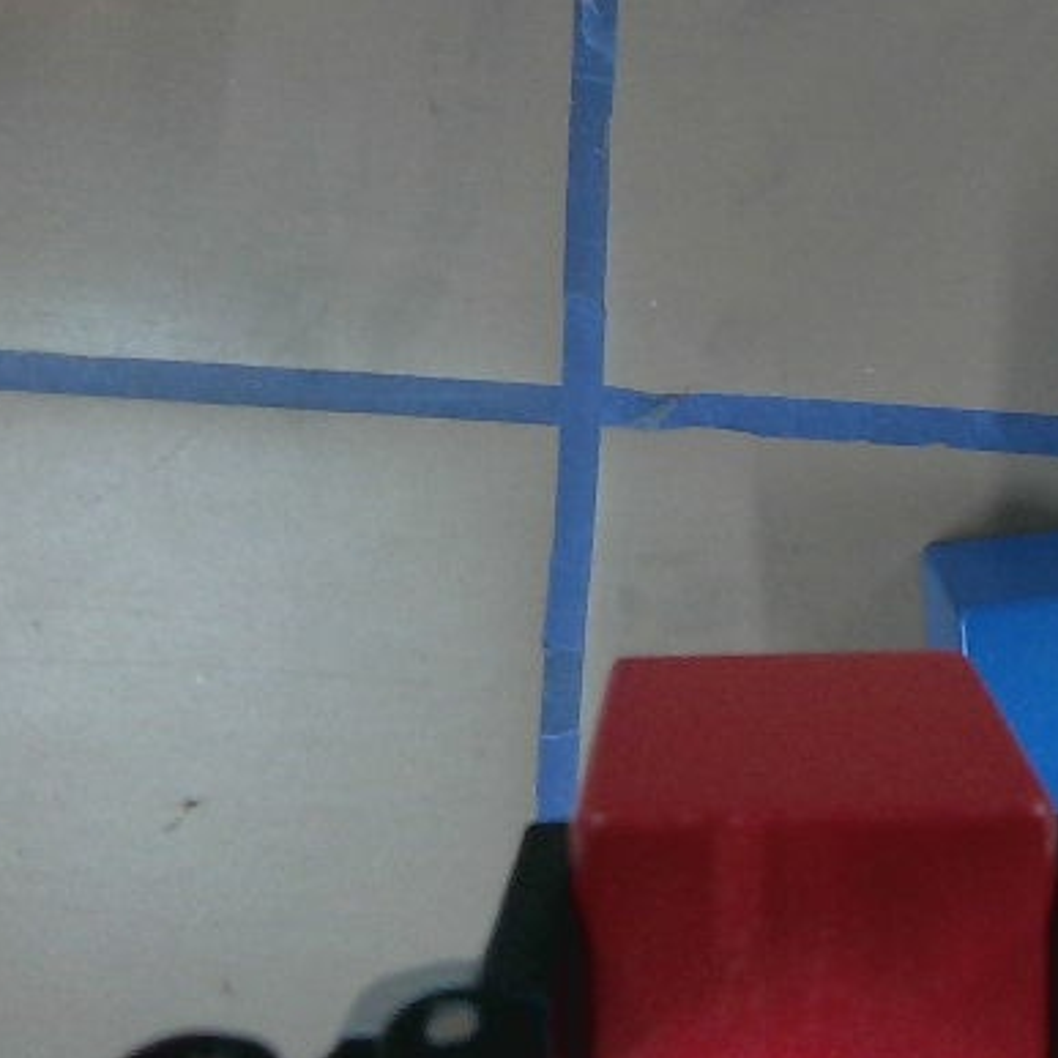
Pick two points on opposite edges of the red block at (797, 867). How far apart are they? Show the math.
Physical size: about 4.8 cm
Edge pixels: (575, 867), (1053, 867)
Apparent size = 1053 - 575 = 478 px
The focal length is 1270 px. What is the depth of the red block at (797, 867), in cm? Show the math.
Distance = focal length * physical size / apparent size = 1270 * 4.8 / 478 = 12.8 cm
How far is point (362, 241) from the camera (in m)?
0.299
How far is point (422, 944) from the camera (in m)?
0.330
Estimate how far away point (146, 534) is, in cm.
31.1
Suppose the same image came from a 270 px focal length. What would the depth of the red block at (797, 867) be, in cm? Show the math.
Distance = focal length * physical size / apparent size = 270 * 4.8 / 478 = 2.7 cm
